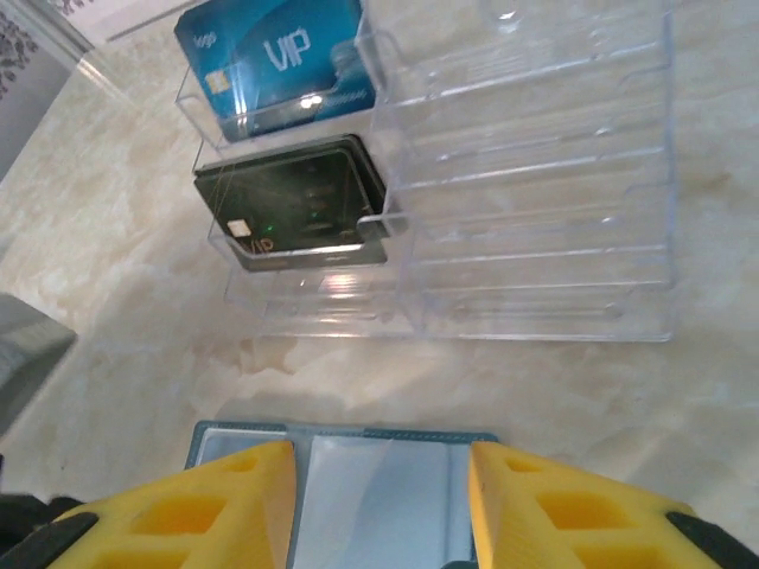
Q1. What distance is the blue VIP card located at (274, 53) from the robot's fingertips?
A1. 17.4 cm

Q2. Advance the TCP 5.8 cm along its approach direction: would it remain short of the dark card located at (298, 202)?
A2. yep

Q3. To aim at the dark card located at (298, 202), where should the TCP go, across and up or down?
A3. 3.6 cm to the left and 1.8 cm up

